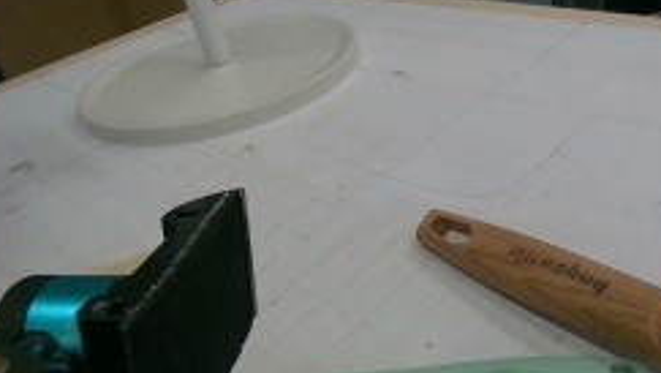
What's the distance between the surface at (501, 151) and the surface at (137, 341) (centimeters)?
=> 25.5
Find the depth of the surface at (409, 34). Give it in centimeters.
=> 46.9
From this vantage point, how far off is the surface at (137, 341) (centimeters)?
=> 6.8
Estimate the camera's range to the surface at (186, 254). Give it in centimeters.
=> 8.1
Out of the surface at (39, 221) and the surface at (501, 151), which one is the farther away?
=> surface at (39, 221)
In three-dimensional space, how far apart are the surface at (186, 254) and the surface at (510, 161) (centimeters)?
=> 23.2
